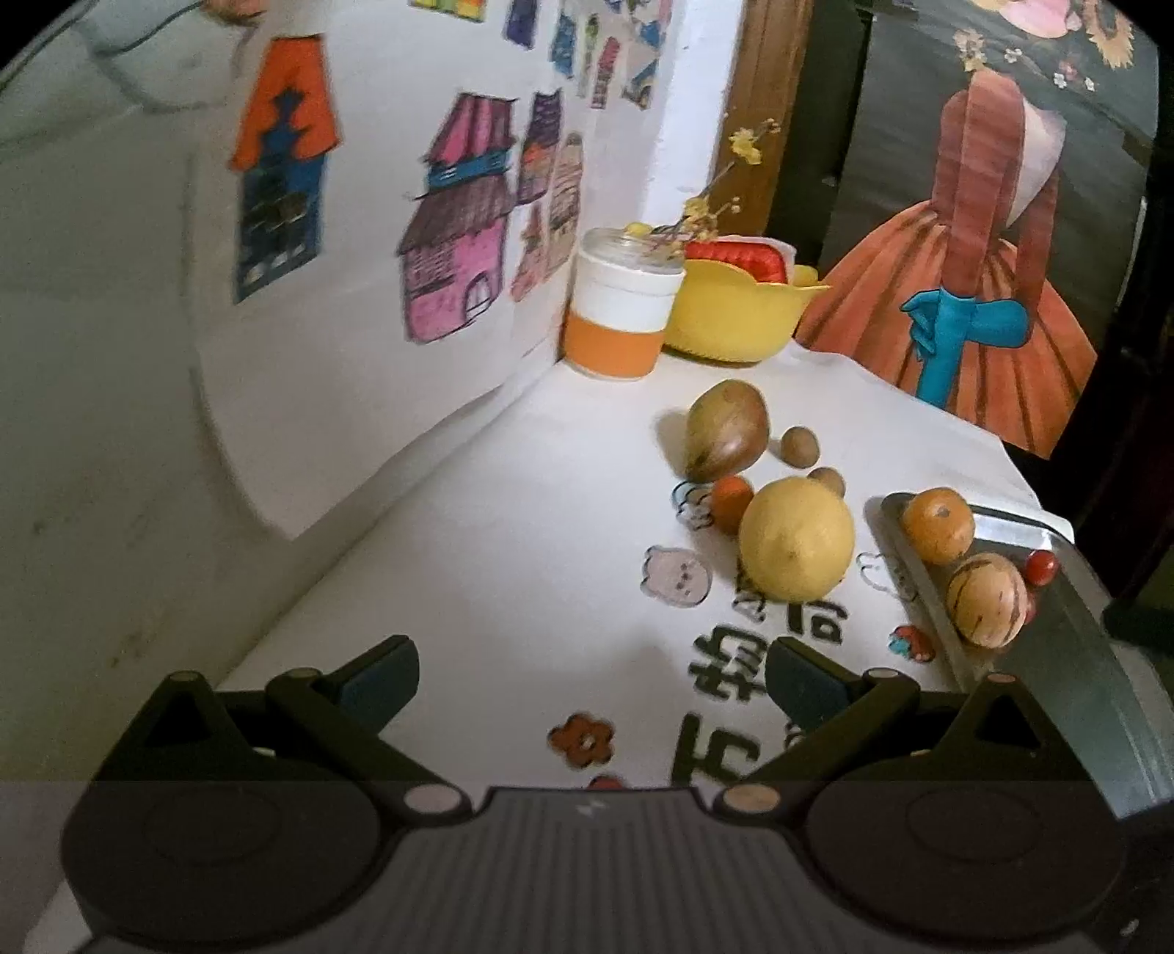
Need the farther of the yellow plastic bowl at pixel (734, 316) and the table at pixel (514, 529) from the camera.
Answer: The yellow plastic bowl
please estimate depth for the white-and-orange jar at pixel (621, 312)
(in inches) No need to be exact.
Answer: Approx. 15 inches
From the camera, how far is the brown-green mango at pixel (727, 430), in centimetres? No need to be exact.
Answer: Approx. 30 centimetres
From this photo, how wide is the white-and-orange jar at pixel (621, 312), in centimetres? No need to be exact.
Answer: Approx. 8 centimetres
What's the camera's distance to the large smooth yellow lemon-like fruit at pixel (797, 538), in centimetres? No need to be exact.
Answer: Approx. 22 centimetres
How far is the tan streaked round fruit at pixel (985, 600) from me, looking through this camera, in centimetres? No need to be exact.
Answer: Approx. 22 centimetres
